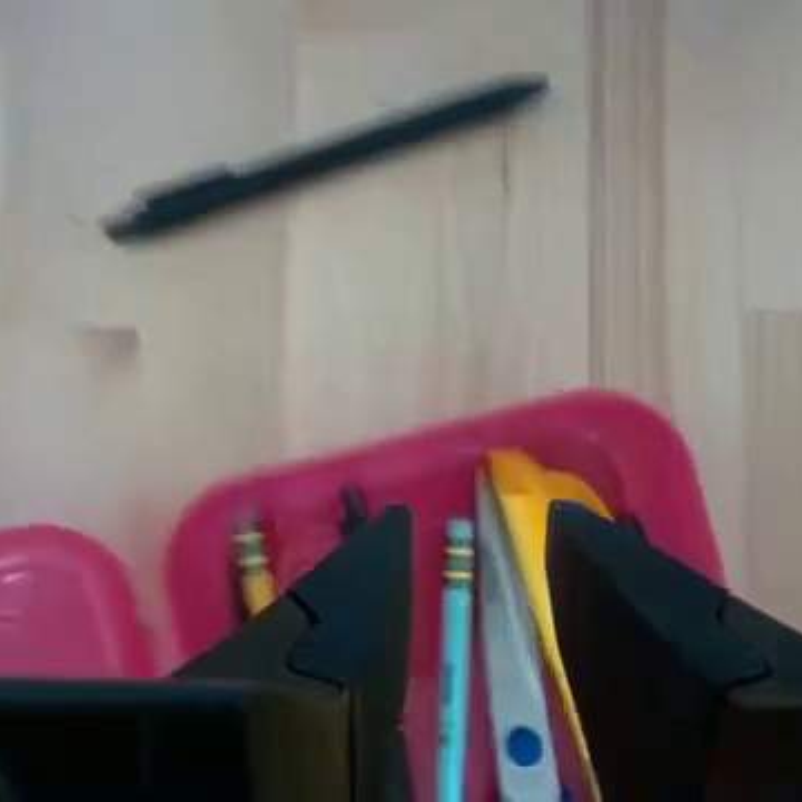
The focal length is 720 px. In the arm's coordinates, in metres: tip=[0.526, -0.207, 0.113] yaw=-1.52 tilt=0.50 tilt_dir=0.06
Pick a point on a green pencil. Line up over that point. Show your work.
Green pencil: pixel (457, 647)
Spot straight below the gripper: (429, 526)
Offset right in the image ≈ 0.006 m
Offset up in the image ≈ -0.033 m
Image right, in the arm's axes = (cos(yaw), sin(yaw)) = (cos(-1.52), sin(-1.52)) = (0.051, -0.999)
Image up, in the arm's axes = (-sin(yaw), cos(yaw)) = (0.999, 0.051)
Move = offset right × image right + offset up × image up = 0.006 × (0.051, -0.999) + (-0.033) × (0.999, 0.051) = (-0.033, -0.008) m
Goal = tip + move = (0.526, -0.207) + (-0.033, -0.008) = (0.493, -0.215) m
Distance to move = √((-0.033)² + (-0.008)²) = 0.034 m
Already lined up (within 0.02 m)? 0.034 ≥ 0.02, so no
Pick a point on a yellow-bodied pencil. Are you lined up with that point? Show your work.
Yellow-bodied pencil: pixel (250, 564)
Spot straight below the gripper: (429, 526)
Offset right in the image ≈ -0.052 m
Offset up in the image ≈ -0.010 m
Image right, in the arm's axes = (cos(yaw), sin(yaw)) = (cos(-1.52), sin(-1.52)) = (0.051, -0.999)
Image up, in the arm's axes = (-sin(yaw), cos(yaw)) = (0.999, 0.051)
Move = offset right × image right + offset up × image up = -0.052 × (0.051, -0.999) + (-0.010) × (0.999, 0.051) = (-0.013, 0.051) m
Goal = tip + move = (0.526, -0.207) + (-0.013, 0.051) = (0.513, -0.156) m
Distance to move = √((-0.013)² + 0.051²) = 0.053 m
Lined up (within 0.02 m)? 0.053 ≥ 0.02, so no
